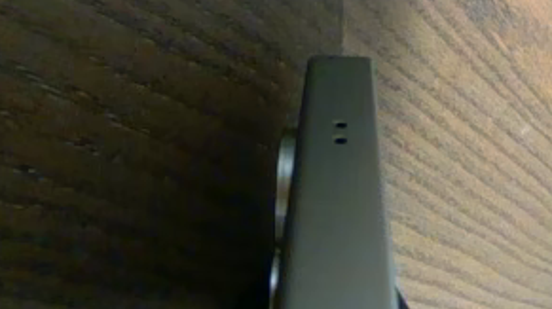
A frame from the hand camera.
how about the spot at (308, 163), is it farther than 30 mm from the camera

yep

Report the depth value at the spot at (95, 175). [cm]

Estimated at 7.2 cm.

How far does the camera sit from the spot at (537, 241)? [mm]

164 mm, roughly.

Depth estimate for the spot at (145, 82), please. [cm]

Close to 7.1 cm.

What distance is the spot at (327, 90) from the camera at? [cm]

It's 7.8 cm away.

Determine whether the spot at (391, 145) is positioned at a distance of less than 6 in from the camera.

yep

